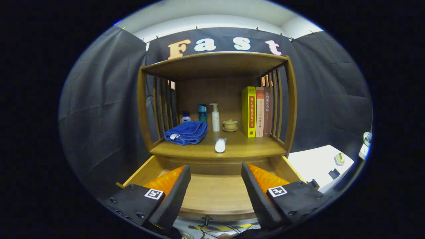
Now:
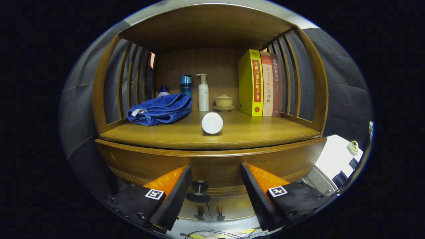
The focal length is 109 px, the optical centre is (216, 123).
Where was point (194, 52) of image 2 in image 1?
[207, 83]
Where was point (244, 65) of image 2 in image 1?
[244, 98]
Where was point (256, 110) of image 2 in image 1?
[251, 133]
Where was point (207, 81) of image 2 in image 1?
[218, 109]
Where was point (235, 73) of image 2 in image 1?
[239, 100]
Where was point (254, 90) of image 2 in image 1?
[249, 120]
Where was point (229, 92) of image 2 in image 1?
[234, 115]
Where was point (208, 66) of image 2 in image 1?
[218, 94]
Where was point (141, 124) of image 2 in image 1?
[177, 144]
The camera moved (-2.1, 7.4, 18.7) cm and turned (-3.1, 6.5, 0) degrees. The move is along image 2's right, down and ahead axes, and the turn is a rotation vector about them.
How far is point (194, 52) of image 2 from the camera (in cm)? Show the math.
Same point in image 1: (207, 83)
Lens distortion: too large to triangulate
Depth by eye ≈ 40.6 cm
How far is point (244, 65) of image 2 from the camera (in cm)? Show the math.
Same point in image 1: (244, 98)
Lens distortion: too large to triangulate
Depth by eye ≈ 34.3 cm
